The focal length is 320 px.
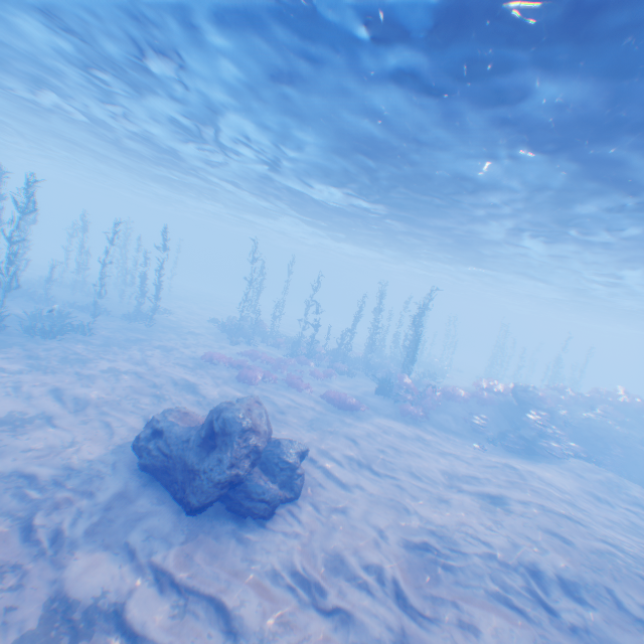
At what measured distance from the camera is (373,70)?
9086 mm

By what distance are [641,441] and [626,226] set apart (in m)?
14.7

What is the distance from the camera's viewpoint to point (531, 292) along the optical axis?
4316 centimetres

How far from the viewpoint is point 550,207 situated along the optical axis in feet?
49.1

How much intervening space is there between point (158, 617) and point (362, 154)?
1646 centimetres

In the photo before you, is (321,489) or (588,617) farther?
(321,489)

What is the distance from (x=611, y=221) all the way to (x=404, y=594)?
1735cm

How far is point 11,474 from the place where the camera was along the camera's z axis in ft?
26.4

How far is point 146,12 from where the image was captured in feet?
30.2

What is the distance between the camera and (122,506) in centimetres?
798

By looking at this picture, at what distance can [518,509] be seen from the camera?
1088 cm

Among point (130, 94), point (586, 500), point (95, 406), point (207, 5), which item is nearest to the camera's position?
point (207, 5)

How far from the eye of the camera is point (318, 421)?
15.9 metres

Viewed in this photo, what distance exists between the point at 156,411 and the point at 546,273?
32.4m

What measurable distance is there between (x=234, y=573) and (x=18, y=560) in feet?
13.4

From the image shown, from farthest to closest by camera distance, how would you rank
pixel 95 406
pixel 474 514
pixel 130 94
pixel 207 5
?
pixel 130 94 → pixel 95 406 → pixel 474 514 → pixel 207 5

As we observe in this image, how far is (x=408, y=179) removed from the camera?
1619cm

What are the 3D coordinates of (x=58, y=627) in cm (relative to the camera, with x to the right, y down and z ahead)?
(-435, 505, 533)

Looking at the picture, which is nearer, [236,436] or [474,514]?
[236,436]

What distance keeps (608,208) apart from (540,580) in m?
14.1

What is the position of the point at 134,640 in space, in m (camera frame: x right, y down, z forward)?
(-3.16, 5.36, 5.42)

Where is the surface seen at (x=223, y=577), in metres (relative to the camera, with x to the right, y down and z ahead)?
(-2.09, 5.43, 6.86)

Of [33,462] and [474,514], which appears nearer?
[33,462]
